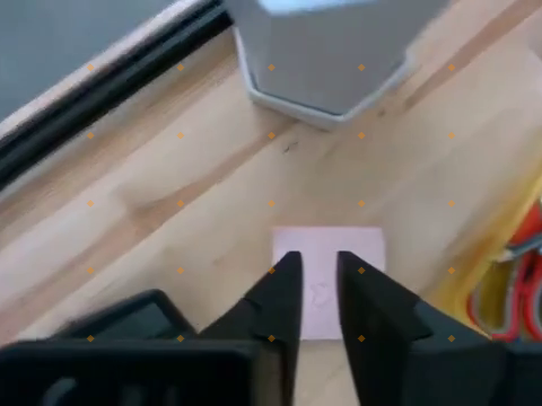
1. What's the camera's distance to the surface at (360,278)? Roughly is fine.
Looks like 3in.
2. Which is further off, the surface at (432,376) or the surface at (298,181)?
The surface at (298,181) is the more distant one.
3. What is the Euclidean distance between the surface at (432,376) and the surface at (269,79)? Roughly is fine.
8in or so.
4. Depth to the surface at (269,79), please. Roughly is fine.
9in.
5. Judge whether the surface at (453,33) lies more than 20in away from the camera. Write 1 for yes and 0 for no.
0
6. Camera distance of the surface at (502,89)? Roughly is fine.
About 11in from the camera.
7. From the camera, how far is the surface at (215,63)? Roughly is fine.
The surface at (215,63) sits about 11in away.
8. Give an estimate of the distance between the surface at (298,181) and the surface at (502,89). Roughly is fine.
Roughly 7in in a straight line.
